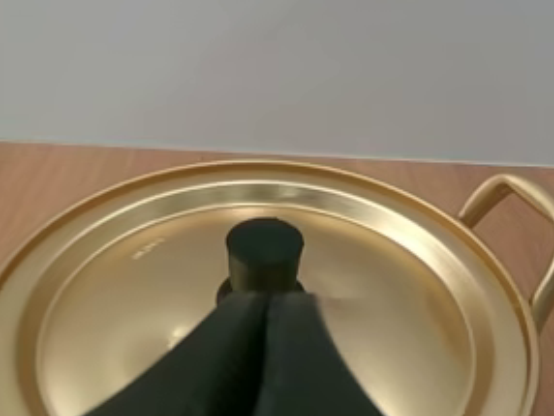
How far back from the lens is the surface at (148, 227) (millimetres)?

It's 279 mm away.

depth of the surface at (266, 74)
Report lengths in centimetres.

Depth: 41.5 cm.

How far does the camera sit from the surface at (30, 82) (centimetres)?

That's 41.9 cm.

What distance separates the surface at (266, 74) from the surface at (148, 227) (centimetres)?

I get 16.3 cm.

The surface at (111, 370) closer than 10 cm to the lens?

no

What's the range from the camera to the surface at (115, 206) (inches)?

I'd estimate 11.0 in.

